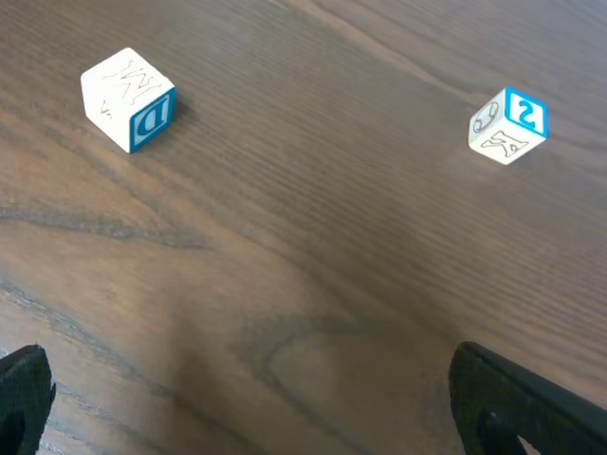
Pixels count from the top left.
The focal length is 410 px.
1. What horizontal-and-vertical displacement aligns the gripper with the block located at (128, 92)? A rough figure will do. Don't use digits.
left by five centimetres / up by five centimetres
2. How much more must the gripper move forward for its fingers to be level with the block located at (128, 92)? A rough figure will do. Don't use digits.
eleven centimetres
